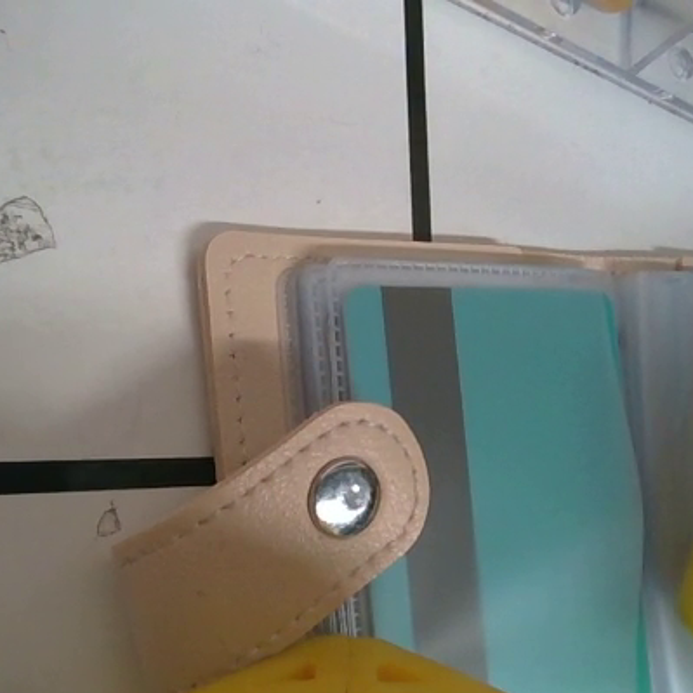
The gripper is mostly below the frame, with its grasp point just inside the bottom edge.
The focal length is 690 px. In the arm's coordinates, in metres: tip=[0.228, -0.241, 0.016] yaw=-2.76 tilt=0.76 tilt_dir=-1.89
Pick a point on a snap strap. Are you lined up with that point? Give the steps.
Snap strap: pixel (306, 521)
Spot straight below the gripper: (316, 657)
Error right in the picture ≈ -0.011 m
Error up in the picture ≈ 0.021 m
Picture right, in the arm's axes = (cos(yaw), sin(yaw)) = (cos(-2.76), sin(-2.76)) = (-0.928, -0.372)
Picture up, in the arm's axes = (-sin(yaw), cos(yaw)) = (0.372, -0.928)
Move = error right × picture right + error up × picture up = -0.011 × (-0.928, -0.372) + 0.021 × (0.372, -0.928) = (0.018, -0.015) m
Target = tip + move = (0.228, -0.241) + (0.018, -0.015) = (0.246, -0.256) m
Distance to move = √(0.018² + (-0.015)²) = 0.023 m
Lined up (within 0.02 m)? 0.023 ≥ 0.02, so no
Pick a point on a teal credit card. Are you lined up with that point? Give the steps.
Teal credit card: pixel (532, 469)
Spot straight below the gripper: (316, 657)
Error right in the picture ≈ 0.033 m
Error up in the picture ≈ 0.028 m
Picture right, in the arm's axes = (cos(yaw), sin(yaw)) = (cos(-2.76), sin(-2.76)) = (-0.928, -0.372)
Picture up, in the arm's axes = (-sin(yaw), cos(yaw)) = (0.372, -0.928)
Move = error right × picture right + error up × picture up = 0.033 × (-0.928, -0.372) + 0.028 × (0.372, -0.928) = (-0.020, -0.038) m
Target = tip + move = (0.228, -0.241) + (-0.020, -0.038) = (0.208, -0.279) m
Distance to move = √((-0.020)² + (-0.038)²) = 0.043 m
Lined up (within 0.02 m)? 0.043 ≥ 0.02, so no
